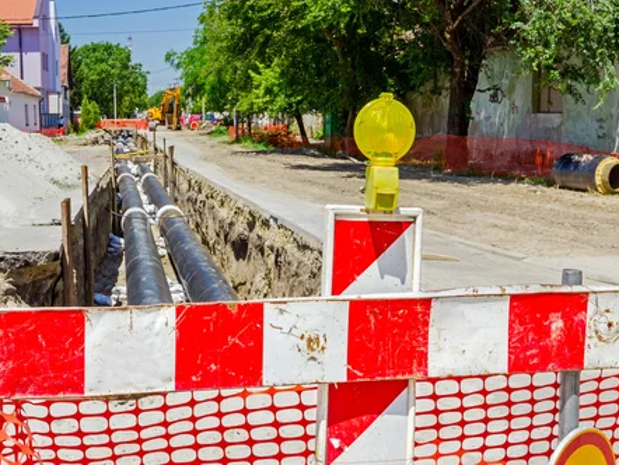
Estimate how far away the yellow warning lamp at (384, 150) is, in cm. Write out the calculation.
Edge pixels: (386, 92), (386, 212)
Actual size: about 35.0 cm
Size in the image = 212 - 92 = 120 px
Focal length: about 730 px
Depth = focal length * actual size / size in the image = 730 * 35.0 / 120 = 212.9 cm
